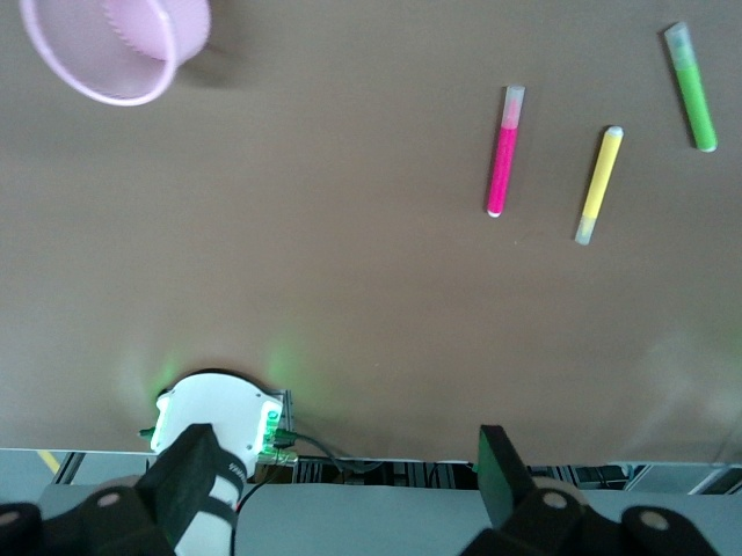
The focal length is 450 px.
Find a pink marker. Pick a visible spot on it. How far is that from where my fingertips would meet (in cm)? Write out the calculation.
Where the fingertips would meet: at (345, 452), depth ≈ 16.4 cm
Pink marker: at (514, 97), depth ≈ 40.4 cm
Ahead = object depth - fingertip depth = 40.4 - 16.4 = 24.0 cm
Right of the fingertips ≈ 13.7 cm
Down from the fingertips ≈ -23.0 cm
Straight-line distance = √(ahead² + right² + down²) = √(24.0² + 13.7² + (-23.0)²) = 36.0 cm
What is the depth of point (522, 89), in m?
0.40
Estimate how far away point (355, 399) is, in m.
0.70
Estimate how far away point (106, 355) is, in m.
0.62
